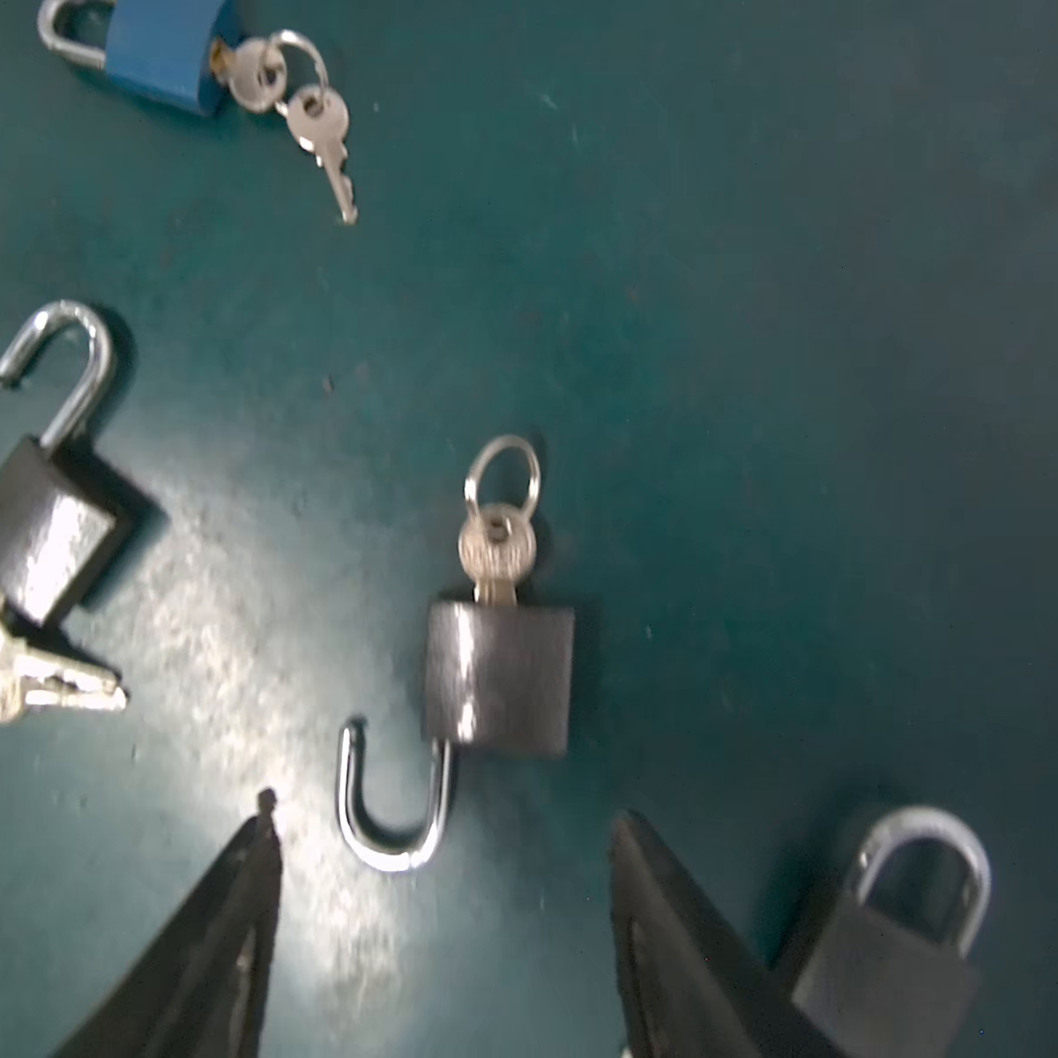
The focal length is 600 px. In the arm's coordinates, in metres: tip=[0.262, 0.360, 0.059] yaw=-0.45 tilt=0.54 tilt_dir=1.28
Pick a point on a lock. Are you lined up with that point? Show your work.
Lock: pixel (881, 982)
Spot straight below the gripper: (456, 760)
Offset right in the image ~ 0.086 m
Offset up in the image ~ -0.037 m
Image right, in the arm's axes = (cos(yaw), sin(yaw)) = (cos(-0.45), sin(-0.45)) = (0.900, -0.435)
Image up, in the arm's axes = (-sin(yaw), cos(yaw)) = (0.435, 0.900)
Move = offset right * image right + offset up * image up = 0.086 * (0.900, -0.435) + (-0.037) * (0.435, 0.900) = (0.061, -0.071) m
New position = tip + move = (0.262, 0.360) + (0.061, -0.071) = (0.323, 0.289) m
Length of the move = sqrt(0.061**2 + (-0.071)**2) = 0.094 m
Lined up (within 0.02 m)? 0.094 >= 0.02, so no
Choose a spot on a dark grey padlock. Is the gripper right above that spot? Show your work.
Dark grey padlock: pixel (498, 651)
Spot straight below the gripper: (456, 760)
Offset right in the image ~ 0.010 m
Offset up in the image ~ 0.025 m
Image right, in the arm's axes = (cos(yaw), sin(yaw)) = (cos(-0.45), sin(-0.45)) = (0.900, -0.435)
Image up, in the arm's axes = (-sin(yaw), cos(yaw)) = (0.435, 0.900)
Move = offset right * image right + offset up * image up = 0.010 * (0.900, -0.435) + 0.025 * (0.435, 0.900) = (0.020, 0.018) m
New position = tip + move = (0.262, 0.360) + (0.020, 0.018) = (0.282, 0.378) m
Length of the move = sqrt(0.020**2 + 0.018**2) = 0.027 m
Lined up (within 0.02 m)? 0.027 >= 0.02, so no
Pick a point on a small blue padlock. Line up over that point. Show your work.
Small blue padlock: pixel (169, 38)
Spot straight below the gripper: (456, 760)
Offset right in the image ~ -0.063 m
Offset up in the image ~ 0.153 m
Image right, in the arm's axes = (cos(yaw), sin(yaw)) = (cos(-0.45), sin(-0.45)) = (0.900, -0.435)
Image up, in the arm's axes = (-sin(yaw), cos(yaw)) = (0.435, 0.900)
Move = offset right * image right + offset up * image up = -0.063 * (0.900, -0.435) + 0.153 * (0.435, 0.900) = (0.010, 0.165) m
New position = tip + move = (0.262, 0.360) + (0.010, 0.165) = (0.272, 0.525) m
Length of the move = sqrt(0.010**2 + 0.165**2) = 0.165 m
Lined up before the move (within 0.02 m)? 0.165 >= 0.02, so no
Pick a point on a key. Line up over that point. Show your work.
Key: pixel (251, 68)
Spot straight below the gripper: (456, 760)
Offset right in the image ~ -0.045 m
Offset up in the image ~ 0.149 m
Image right, in the arm's axes = (cos(yaw), sin(yaw)) = (cos(-0.45), sin(-0.45)) = (0.900, -0.435)
Image up, in the arm's axes = (-sin(yaw), cos(yaw)) = (0.435, 0.900)
Move = offset right * image right + offset up * image up = -0.045 * (0.900, -0.435) + 0.149 * (0.435, 0.900) = (0.024, 0.154) m
New position = tip + move = (0.262, 0.360) + (0.024, 0.154) = (0.286, 0.514) m
Length of the move = sqrt(0.024**2 + 0.154**2) = 0.156 m
Lined up before the move (within 0.02 m)? 0.156 >= 0.02, so no
